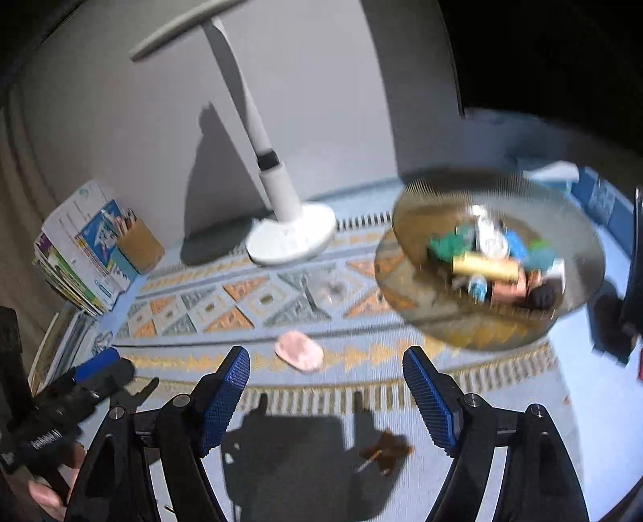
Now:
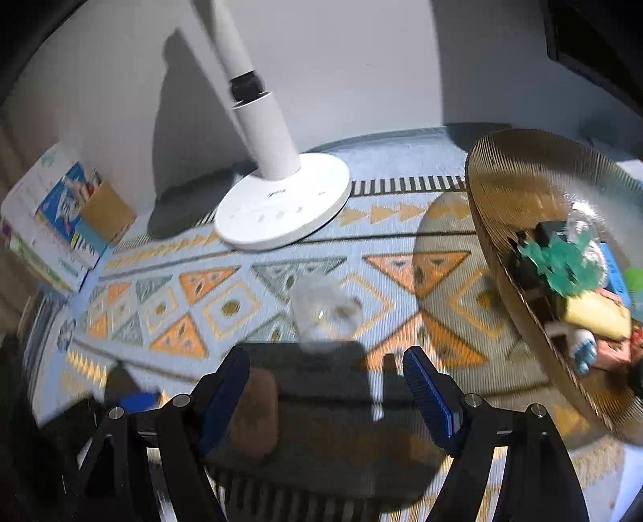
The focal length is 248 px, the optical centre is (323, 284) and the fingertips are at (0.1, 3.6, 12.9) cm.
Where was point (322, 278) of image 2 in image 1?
[322, 276]
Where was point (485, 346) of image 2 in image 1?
[418, 299]
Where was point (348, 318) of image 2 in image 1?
[339, 293]
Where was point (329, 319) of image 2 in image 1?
[328, 295]
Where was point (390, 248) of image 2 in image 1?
[361, 257]
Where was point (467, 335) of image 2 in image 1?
[407, 294]
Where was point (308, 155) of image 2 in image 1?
[308, 204]
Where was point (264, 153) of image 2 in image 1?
[279, 204]
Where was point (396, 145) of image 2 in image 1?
[365, 194]
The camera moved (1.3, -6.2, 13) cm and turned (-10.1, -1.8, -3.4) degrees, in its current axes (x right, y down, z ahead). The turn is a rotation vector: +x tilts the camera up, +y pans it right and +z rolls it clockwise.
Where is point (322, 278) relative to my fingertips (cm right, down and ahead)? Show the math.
Same point in image 1: (322, 276)
Lens distortion: small
With the camera's turn undone = (322, 276) rotated by (10.1, 1.8, 3.4) degrees = (332, 232)
Parallax in y = 232 - 278 = -46 px
Pixels from centre = 232 - 284 = -52 px
Depth = (focal length · move down - pixels from centre · move ahead) / parallax = (248 · (-6.2) - (-52) · 13) / (-46) = (-1537.6 - (-676)) / (-46) = -861.6 / (-46) = 18.7 cm
Right of the camera = (x - centre x) · depth / focal length = (322 - 323) · 18.7 / 248 = -0.1 cm
Down from the camera = (y - centre y) · depth / focal length = (278 - 284) · 18.7 / 248 = -0.5 cm
From the fingertips = (right, down, depth) - fingertips = (-0.1, -0.5, 18.7) - (0.1, 3.6, 12.9) = (-0.2, -4.1, 5.8) cm
Would closing now pinch that exact spot? no
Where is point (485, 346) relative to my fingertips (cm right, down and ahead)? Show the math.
Same point in image 1: (418, 299)
Lens distortion: too large to triangulate
Depth by eye ≈ 12.7 cm
Right of the camera ≈ 10.0 cm
Down from the camera ≈ 3.9 cm
From the fingertips = (right, down, depth) - fingertips = (10.0, 3.9, 12.7) - (0.1, 3.6, 12.9) = (9.9, 0.3, -0.2) cm
Would closing now pinch that exact spot? no
